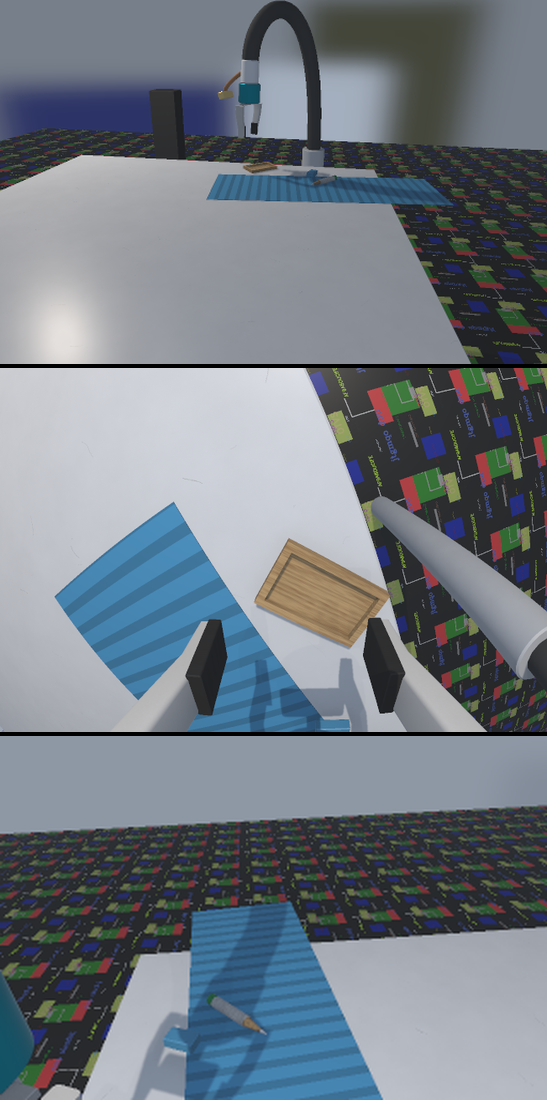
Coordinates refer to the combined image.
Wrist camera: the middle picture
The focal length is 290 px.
tool tip to the block (cm) ... 24.2
